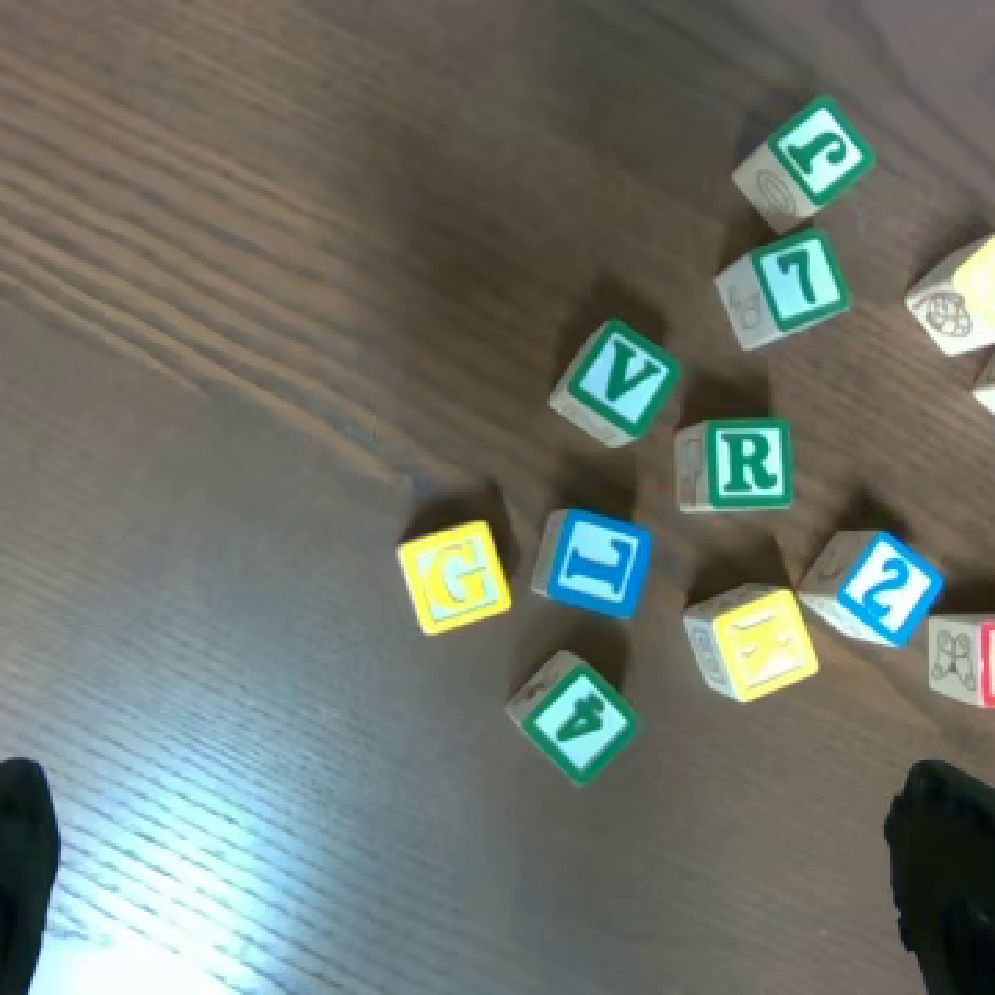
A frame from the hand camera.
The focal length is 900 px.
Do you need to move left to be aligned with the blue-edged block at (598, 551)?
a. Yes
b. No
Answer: b. No
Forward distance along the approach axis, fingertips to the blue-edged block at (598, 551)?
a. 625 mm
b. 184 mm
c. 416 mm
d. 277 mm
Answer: b. 184 mm
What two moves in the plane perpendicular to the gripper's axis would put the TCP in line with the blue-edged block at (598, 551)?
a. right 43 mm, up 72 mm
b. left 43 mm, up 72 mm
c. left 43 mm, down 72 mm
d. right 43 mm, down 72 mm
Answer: d. right 43 mm, down 72 mm
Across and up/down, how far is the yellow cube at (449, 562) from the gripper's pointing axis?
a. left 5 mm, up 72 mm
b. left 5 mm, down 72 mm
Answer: b. left 5 mm, down 72 mm
